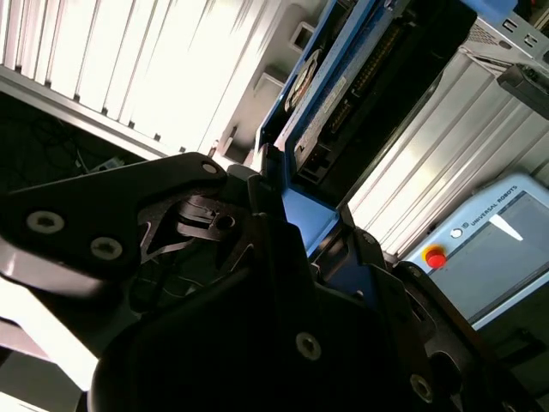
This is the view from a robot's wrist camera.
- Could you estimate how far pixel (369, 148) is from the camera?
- 12.7 cm
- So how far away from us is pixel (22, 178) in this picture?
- 146.7 cm
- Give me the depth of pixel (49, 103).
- 47.1 cm
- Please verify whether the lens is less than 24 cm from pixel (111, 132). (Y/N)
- N
